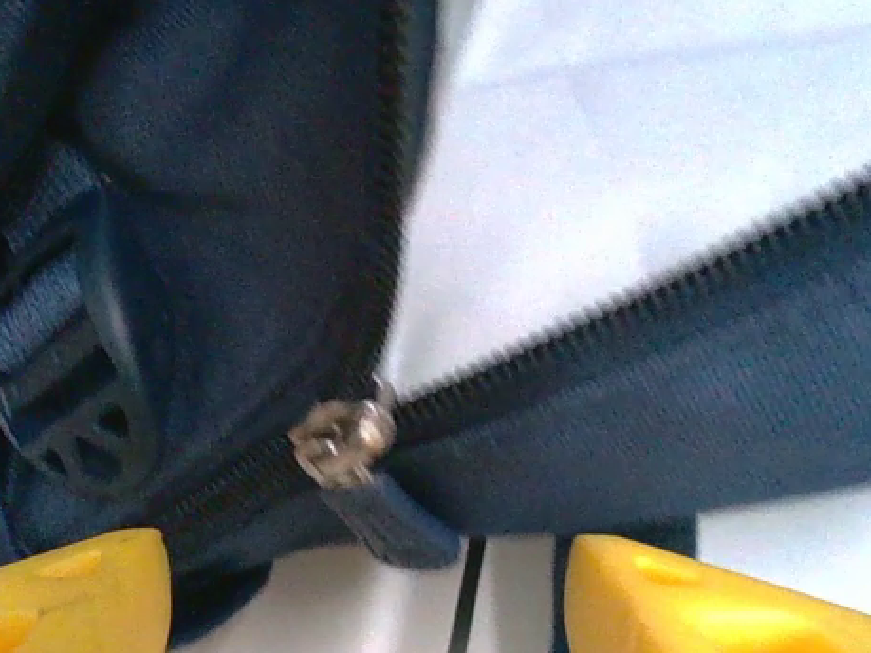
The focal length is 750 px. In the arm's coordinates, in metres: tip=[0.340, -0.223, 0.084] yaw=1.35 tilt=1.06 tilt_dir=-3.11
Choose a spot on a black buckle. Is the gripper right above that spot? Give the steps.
Black buckle: pixel (112, 409)
Going straight down, the gripper lands at: (514, 642)
Gap right in the image ≈ -0.040 m
Gap up in the image ≈ 0.027 m
Image right, in the arm's axes = (cos(yaw), sin(yaw)) = (cos(1.35), sin(1.35)) = (0.219, 0.976)
Image up, in the arm's axes = (-sin(yaw), cos(yaw)) = (-0.976, 0.219)
Move = gap right × image right + gap up × image up = -0.040 × (0.219, 0.976) + 0.027 × (-0.976, 0.219) = (-0.035, -0.033) m
Target = tip + move = (0.340, -0.223) + (-0.035, -0.033) = (0.305, -0.256) m
Distance to move = √((-0.035)² + (-0.033)²) = 0.048 m
Lined up (within 0.02 m)? 0.048 ≥ 0.02, so no
